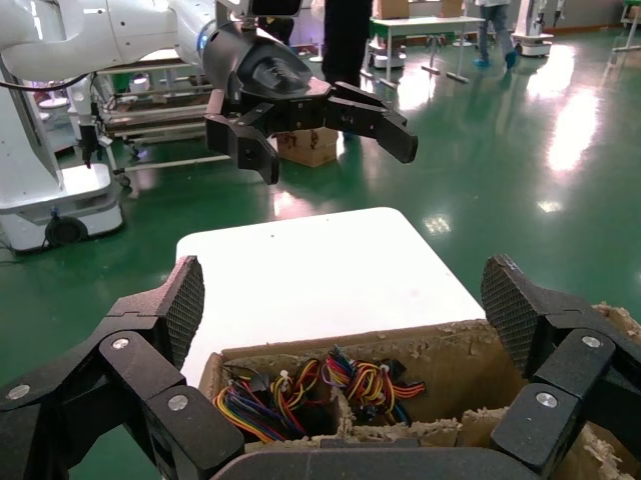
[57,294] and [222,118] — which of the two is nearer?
[222,118]

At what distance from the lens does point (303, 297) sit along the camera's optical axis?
865 millimetres

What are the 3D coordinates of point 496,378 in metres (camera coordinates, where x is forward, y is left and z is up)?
(0.439, -0.176, -0.140)

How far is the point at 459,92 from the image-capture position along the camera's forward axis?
4.192 metres

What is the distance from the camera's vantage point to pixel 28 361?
1.707 metres

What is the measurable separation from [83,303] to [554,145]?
10.076 ft

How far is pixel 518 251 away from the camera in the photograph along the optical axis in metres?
2.029

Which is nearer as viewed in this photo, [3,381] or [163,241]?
[3,381]

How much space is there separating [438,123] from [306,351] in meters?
3.433

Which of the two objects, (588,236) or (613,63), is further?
(613,63)

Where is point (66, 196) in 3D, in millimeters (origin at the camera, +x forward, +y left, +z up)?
(2267, 1340, 230)

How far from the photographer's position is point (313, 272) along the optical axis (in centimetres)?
93.3

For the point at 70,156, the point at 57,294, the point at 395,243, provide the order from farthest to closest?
the point at 70,156 > the point at 57,294 > the point at 395,243

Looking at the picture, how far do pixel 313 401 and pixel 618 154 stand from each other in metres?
3.234

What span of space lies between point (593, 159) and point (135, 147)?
10.886ft

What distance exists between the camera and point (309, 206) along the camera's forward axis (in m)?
2.524

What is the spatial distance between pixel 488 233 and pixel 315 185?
1.078m

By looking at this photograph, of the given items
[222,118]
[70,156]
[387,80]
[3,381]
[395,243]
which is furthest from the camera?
[387,80]

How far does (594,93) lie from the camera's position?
3983mm

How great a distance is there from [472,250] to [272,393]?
1856 millimetres

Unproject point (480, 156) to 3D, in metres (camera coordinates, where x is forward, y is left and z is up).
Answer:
(2.944, -1.067, 0.559)

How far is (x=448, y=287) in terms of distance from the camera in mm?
866

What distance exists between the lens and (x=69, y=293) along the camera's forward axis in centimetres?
206.2
